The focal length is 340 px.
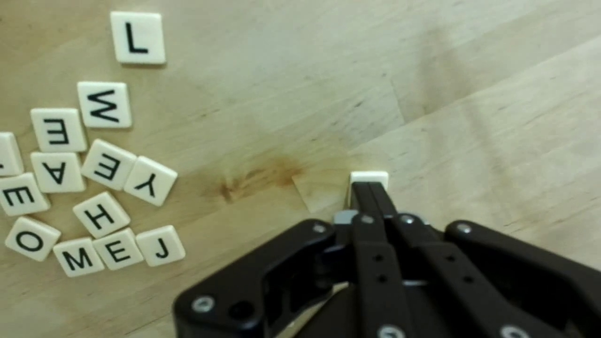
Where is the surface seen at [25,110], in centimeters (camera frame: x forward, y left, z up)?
(14.6, 11.8, 2.6)

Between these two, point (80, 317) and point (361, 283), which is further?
point (80, 317)

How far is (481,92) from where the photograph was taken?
0.162m

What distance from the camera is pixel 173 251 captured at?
0.566 feet

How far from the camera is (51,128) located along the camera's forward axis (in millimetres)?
146

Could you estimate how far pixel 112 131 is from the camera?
0.152 meters

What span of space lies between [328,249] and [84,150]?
0.378ft

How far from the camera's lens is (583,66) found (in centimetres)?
16.2

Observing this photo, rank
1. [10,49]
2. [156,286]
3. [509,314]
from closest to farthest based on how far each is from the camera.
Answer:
1. [509,314]
2. [10,49]
3. [156,286]

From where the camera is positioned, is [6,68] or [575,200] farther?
[575,200]

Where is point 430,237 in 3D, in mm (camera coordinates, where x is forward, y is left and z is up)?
(115, -42, -22)

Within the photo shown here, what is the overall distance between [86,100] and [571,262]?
18.4 cm

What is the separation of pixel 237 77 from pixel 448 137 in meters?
0.104

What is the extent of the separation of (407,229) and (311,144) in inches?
2.48

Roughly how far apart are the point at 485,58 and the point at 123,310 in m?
0.223

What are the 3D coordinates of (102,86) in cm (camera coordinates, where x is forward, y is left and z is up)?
(14.2, 8.3, 3.5)

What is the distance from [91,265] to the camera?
171mm

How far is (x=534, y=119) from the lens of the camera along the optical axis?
169mm

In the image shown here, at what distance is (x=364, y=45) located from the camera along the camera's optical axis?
0.150m

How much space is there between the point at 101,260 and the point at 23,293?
0.160 feet

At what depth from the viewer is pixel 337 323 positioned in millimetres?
82

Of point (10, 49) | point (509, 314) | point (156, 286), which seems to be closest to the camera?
point (509, 314)

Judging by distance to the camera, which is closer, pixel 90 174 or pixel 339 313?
pixel 339 313
